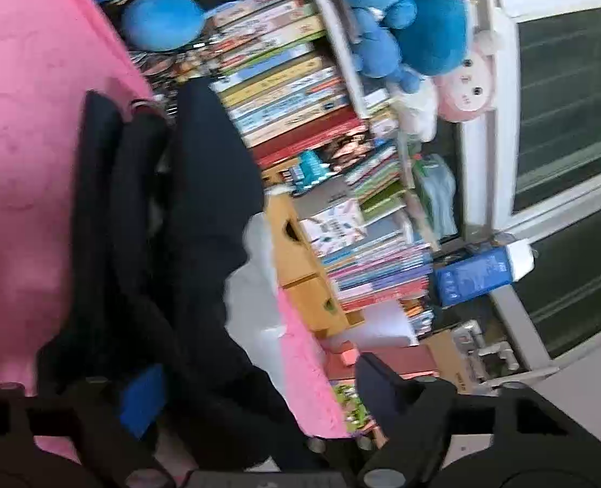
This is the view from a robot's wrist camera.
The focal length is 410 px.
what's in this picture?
a tilted view of a cluttered desk area with rows of books, plush toys, dark fabric on a pink surface and black gripper parts at the bottom.
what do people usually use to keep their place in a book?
a bookmark
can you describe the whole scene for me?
the view is tilted, with shelves of colorful books running diagonally through the middle and some soft toys sitting on top. a pink surface with dark fabric on it fills the left side, and white-framed windows are on the right. black gripper parts stick up along the bottom edge.
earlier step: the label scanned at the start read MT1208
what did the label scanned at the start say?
MT1208
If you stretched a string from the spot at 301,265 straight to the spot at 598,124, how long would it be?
105.3 cm
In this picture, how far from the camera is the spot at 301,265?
70.8 cm
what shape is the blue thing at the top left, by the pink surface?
it's rounded, a bit like a ball.
